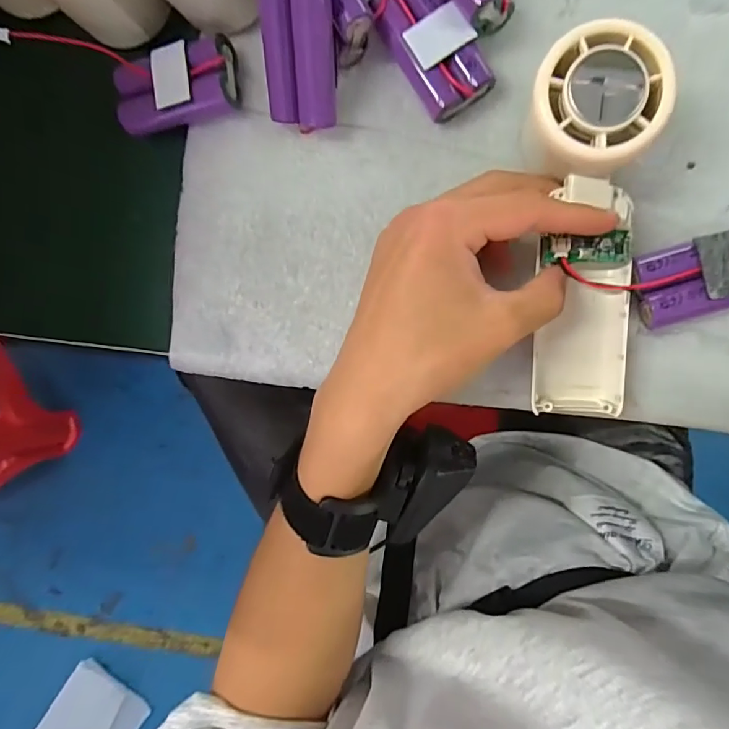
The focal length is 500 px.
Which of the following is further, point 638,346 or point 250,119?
point 250,119

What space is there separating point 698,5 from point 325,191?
20.6 cm

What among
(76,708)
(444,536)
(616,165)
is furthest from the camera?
(76,708)

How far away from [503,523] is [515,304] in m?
0.213

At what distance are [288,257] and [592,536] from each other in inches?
10.91

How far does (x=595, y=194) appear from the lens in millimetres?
208

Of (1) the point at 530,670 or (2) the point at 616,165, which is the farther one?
(1) the point at 530,670

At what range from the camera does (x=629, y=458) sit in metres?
0.390

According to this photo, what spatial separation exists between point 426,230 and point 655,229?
12.6 cm

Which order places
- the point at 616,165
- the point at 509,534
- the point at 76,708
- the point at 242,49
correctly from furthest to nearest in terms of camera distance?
the point at 76,708 → the point at 509,534 → the point at 242,49 → the point at 616,165

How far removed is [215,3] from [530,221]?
0.629 ft

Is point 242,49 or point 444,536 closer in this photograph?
point 242,49

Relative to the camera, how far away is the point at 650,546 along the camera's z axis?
1.103 ft

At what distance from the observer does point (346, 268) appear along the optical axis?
26.5 centimetres

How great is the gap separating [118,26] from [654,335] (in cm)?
31.9

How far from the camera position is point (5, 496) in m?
1.163

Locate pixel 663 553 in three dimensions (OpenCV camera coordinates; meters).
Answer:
(0.216, 0.135, 0.339)

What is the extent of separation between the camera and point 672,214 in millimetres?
228

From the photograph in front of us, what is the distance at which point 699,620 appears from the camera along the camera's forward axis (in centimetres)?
25.2

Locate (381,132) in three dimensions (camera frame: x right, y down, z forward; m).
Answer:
(0.010, -0.122, 0.256)

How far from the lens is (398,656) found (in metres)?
0.317

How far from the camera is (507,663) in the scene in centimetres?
25.4

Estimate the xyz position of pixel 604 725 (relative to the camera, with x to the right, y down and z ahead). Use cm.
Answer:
(10.4, 15.4, 20.7)
